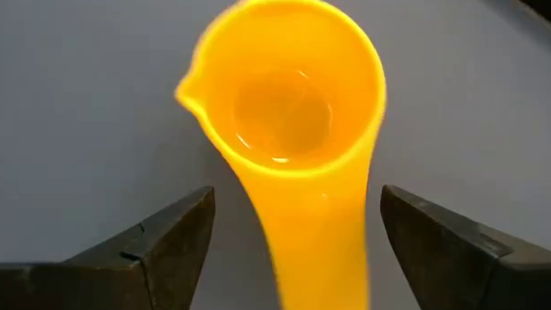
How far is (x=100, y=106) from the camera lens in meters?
0.142

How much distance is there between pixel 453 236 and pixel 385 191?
36 mm

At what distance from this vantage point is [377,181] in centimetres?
14.4

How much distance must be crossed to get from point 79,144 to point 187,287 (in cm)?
9.7

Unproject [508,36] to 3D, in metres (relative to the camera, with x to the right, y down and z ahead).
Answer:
(0.133, -0.068, 0.165)

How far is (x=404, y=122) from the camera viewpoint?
151 mm

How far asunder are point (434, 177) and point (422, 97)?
0.043 metres

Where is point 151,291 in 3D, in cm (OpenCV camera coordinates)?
(-2.7, 2.9, 6.3)

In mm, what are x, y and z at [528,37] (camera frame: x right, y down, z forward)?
(146, -67, 166)

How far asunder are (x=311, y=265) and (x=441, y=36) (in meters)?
0.145

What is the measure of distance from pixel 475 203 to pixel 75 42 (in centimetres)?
21.6

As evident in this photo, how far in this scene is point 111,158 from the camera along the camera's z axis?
13.8cm

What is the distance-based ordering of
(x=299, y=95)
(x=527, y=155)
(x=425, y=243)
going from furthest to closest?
1. (x=527, y=155)
2. (x=299, y=95)
3. (x=425, y=243)

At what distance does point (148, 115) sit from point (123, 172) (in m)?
0.029

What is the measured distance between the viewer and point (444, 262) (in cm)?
7.3

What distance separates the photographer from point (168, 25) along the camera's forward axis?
15.2 cm

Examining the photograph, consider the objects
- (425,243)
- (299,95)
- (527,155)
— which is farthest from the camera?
(527,155)

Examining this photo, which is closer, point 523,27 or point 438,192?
point 438,192

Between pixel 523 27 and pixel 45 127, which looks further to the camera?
pixel 523 27

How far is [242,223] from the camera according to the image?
0.446 ft

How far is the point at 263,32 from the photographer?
0.110 m

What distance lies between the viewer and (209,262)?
132mm

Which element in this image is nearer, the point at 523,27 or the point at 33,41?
the point at 33,41
